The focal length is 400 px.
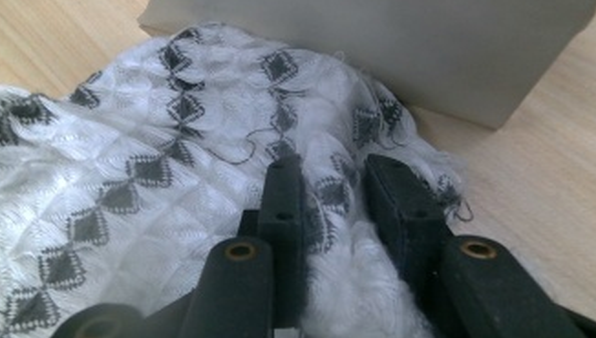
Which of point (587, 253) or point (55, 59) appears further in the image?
point (55, 59)

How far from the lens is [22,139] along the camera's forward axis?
9.7 cm

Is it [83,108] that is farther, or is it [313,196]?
[83,108]

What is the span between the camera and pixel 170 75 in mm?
117

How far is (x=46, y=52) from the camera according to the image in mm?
156

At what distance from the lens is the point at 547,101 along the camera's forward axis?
127 millimetres

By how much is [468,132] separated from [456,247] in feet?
0.219

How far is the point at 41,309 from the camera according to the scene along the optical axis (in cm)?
8.3

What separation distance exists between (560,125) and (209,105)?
108 mm

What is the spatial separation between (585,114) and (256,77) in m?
0.104

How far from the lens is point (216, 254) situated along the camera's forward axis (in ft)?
0.226

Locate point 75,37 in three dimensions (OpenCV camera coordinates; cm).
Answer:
(-8.8, -5.2, 15.7)

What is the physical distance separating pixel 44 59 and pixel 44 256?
102mm

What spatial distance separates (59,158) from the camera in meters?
0.096

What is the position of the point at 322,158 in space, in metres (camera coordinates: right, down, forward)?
(0.006, -0.003, 0.092)

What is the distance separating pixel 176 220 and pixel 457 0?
8.1cm

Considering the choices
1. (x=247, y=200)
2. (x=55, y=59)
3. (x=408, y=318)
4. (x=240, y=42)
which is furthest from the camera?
(x=55, y=59)

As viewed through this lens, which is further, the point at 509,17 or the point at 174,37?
the point at 174,37

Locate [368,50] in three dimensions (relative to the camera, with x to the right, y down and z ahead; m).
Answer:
(0.020, -0.034, 0.114)

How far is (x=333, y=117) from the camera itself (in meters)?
0.097

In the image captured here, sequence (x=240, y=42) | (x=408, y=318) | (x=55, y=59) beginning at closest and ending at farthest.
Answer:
1. (x=408, y=318)
2. (x=240, y=42)
3. (x=55, y=59)

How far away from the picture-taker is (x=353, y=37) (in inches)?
4.51

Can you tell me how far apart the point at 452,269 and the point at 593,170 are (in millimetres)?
81
